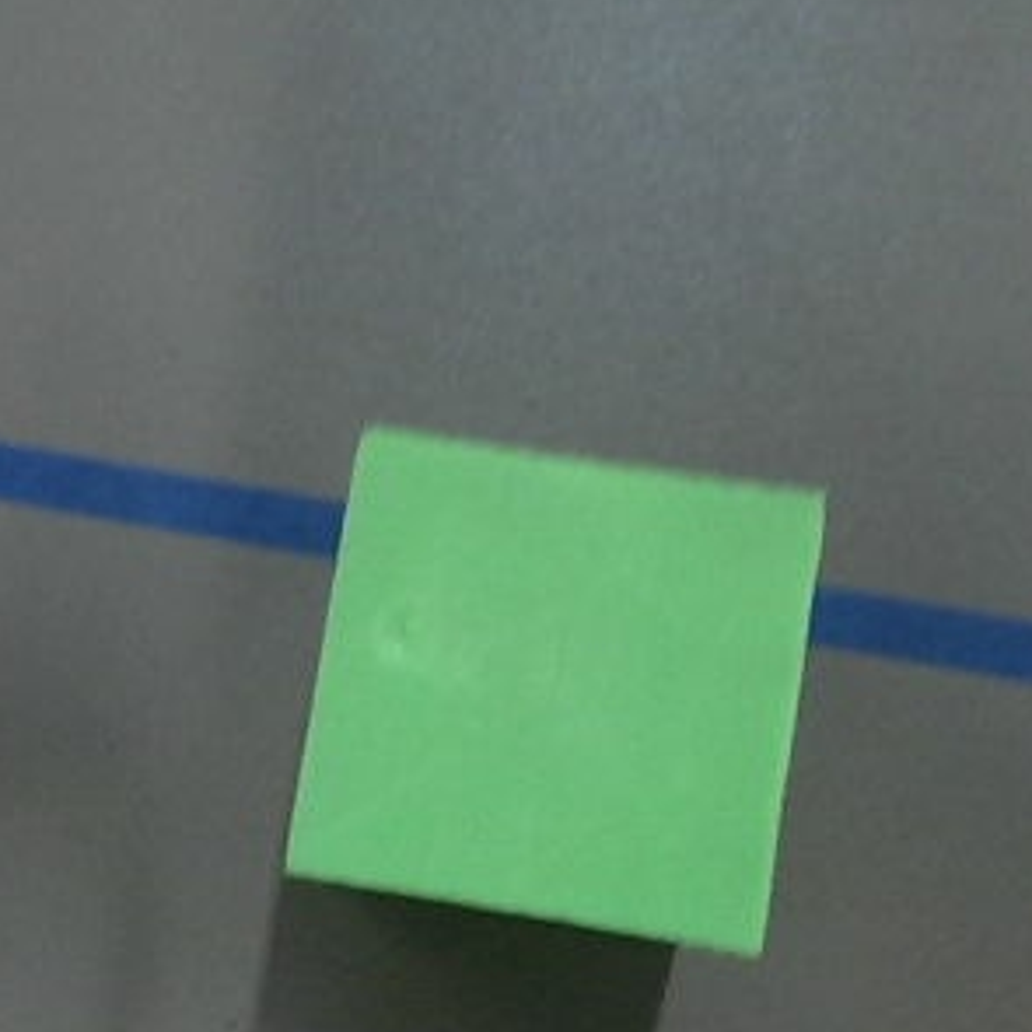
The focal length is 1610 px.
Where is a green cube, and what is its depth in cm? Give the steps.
Location: (554, 711)
Edges: (328, 648), (790, 725)
Size in the image = √((790 - 328)² + (725 - 648)²) = 468 px
True size ≈ 5.9 cm
Depth = focal length × true size / size in the image = 1610 × 5.9 / 468 = 20.3 cm
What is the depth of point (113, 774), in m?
0.268
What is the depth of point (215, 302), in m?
0.273
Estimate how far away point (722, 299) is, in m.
0.266
